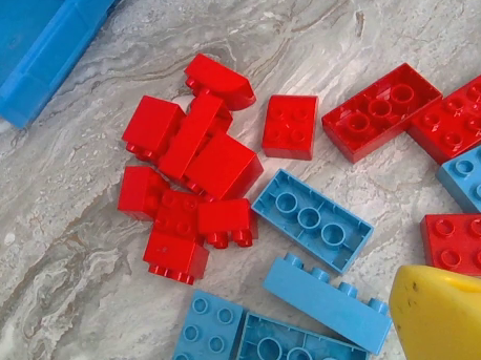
1. Sanity check: how long is the red lego at (376, 114) really? (Unit: inches) Tell me briefly.
Roughly 2.6 inches.
2. How wide is the glossy red brick at (292, 114), for grasping purposes? (Unit: inches) Tell me briefly.
1.2 inches, roughly.
3. What's the z-distance of the glossy red brick at (292, 114) from the camera? (Unit: inches) Tell me briefly.
Depth: 10.9 inches.
4. How far should the jaws open to grab the red lego at (376, 114)? (Unit: inches) Tell me briefly.
1.4 inches
